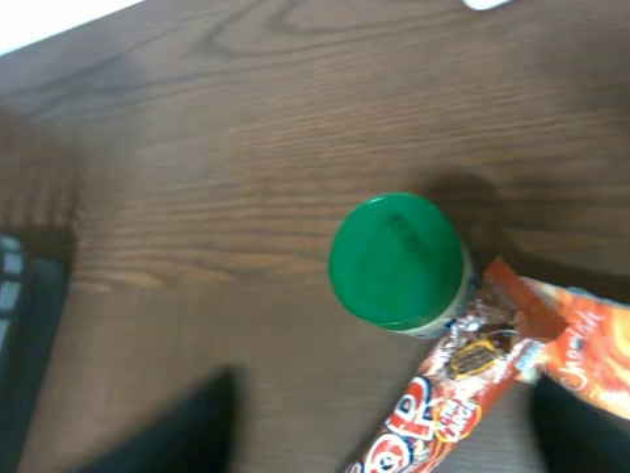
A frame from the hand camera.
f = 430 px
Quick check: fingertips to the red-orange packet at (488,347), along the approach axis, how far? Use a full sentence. Ignoring sideways offset, the red-orange packet at (488,347) is ahead of the fingertips along the approach axis by 10.6 centimeters.
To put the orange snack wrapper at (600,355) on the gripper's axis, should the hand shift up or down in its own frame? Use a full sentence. To aim directly at the orange snack wrapper at (600,355), the end effector must shift, in its own frame, down.
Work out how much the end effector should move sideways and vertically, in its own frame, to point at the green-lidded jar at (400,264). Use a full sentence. In the tool frame, pointing the fingers straight at the green-lidded jar at (400,264) calls for a shift of 1.1 centimeters to the right and 3.1 centimeters down.
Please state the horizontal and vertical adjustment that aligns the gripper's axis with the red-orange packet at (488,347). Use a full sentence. The in-plane displacement from the gripper axis to the red-orange packet at (488,347) amounts to 5.8 centimeters to the right and 7.9 centimeters down.
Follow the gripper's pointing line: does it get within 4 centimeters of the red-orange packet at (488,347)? No
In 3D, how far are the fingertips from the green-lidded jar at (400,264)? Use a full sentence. Measured at the fingertips, my distance to the green-lidded jar at (400,264) is 11.3 centimeters.
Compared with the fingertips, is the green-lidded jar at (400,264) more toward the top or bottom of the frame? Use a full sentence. The green-lidded jar at (400,264) is nearer the top of the frame than the fingertips.
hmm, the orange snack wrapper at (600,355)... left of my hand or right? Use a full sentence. From the hand's current position, the orange snack wrapper at (600,355) is to the right.
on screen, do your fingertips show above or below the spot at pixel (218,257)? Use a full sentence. The fingertips appear below the spot at pixel (218,257) in the camera image.
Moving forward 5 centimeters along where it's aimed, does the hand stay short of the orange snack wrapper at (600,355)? Yes
